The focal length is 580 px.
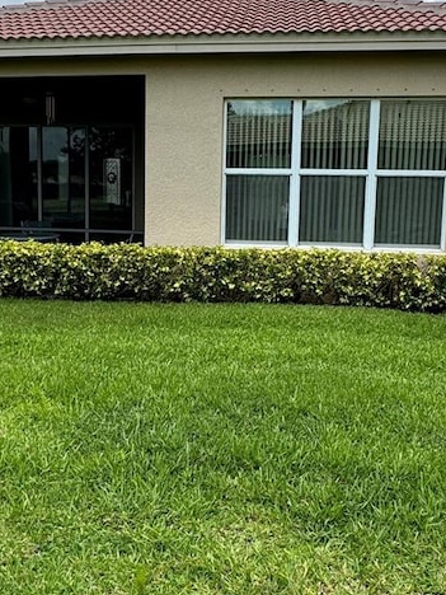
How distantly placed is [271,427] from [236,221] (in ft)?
17.7

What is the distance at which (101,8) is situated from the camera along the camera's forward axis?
1068cm

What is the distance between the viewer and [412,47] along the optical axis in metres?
8.00

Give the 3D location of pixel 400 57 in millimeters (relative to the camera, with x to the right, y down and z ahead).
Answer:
(2547, -3448, 8368)

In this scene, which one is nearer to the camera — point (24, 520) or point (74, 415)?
point (24, 520)

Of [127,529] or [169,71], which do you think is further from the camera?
[169,71]

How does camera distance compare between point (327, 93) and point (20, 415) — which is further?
point (327, 93)

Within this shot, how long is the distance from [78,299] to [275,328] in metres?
3.37

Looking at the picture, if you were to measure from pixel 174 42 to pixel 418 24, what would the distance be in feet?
11.2

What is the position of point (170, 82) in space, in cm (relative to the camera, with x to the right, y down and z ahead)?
(-80, -330, 874)

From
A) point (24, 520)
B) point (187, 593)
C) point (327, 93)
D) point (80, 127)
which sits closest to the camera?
point (187, 593)

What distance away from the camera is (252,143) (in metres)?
8.91

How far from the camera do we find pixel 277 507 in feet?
10.7

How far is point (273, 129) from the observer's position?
885 cm

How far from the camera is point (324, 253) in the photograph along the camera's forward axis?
8533mm

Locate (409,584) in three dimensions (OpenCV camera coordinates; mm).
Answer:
(843, 1298, 2724)

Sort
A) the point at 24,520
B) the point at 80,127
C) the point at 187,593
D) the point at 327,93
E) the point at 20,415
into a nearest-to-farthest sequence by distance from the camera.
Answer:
1. the point at 187,593
2. the point at 24,520
3. the point at 20,415
4. the point at 327,93
5. the point at 80,127

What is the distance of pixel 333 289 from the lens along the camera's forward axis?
849cm

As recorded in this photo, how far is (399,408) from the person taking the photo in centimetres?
461

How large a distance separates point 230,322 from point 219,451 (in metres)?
3.55

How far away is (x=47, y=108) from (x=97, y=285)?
16.8 ft

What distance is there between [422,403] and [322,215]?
483 cm

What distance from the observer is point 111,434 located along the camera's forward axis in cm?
405
